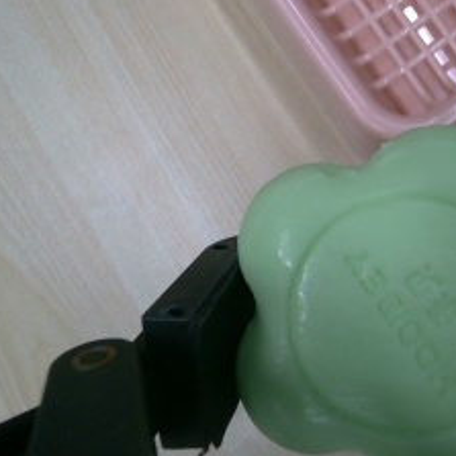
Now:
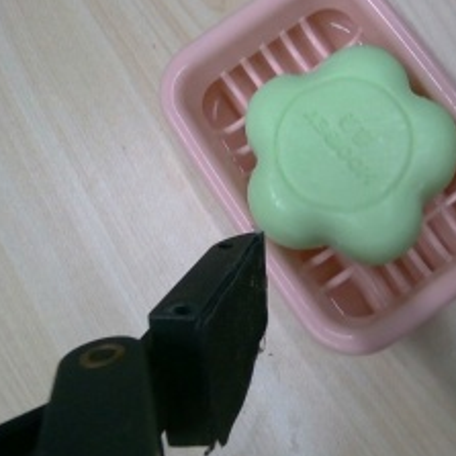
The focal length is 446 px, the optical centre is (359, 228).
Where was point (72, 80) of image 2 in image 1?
out of view
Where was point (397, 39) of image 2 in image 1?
out of view
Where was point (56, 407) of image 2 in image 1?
on the gripper
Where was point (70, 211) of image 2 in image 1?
[66, 14]
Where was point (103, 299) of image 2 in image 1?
[106, 113]
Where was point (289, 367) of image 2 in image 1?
hidden
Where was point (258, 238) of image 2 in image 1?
on the gripper
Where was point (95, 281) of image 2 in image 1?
[96, 92]
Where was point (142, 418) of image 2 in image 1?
on the gripper
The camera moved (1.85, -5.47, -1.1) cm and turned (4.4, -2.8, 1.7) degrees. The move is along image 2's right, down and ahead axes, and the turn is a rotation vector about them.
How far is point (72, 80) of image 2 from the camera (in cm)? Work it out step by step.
In image 1: out of view, so can't triangulate
Depth by eye ≈ 18.8 cm
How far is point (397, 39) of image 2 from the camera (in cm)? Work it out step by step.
In image 1: out of view, so can't triangulate
Depth by eye ≈ 14.9 cm
